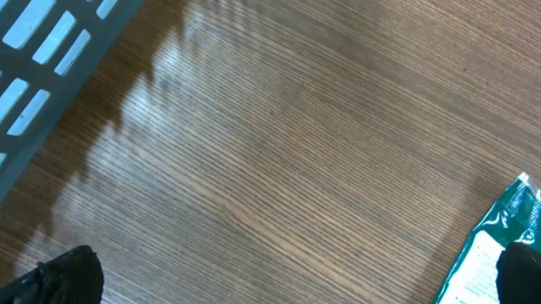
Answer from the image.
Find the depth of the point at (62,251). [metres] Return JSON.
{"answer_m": 0.241}

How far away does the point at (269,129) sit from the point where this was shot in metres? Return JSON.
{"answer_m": 0.252}

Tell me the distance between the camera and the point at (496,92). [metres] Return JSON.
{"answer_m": 0.258}

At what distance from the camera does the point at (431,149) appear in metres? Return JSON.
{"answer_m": 0.252}

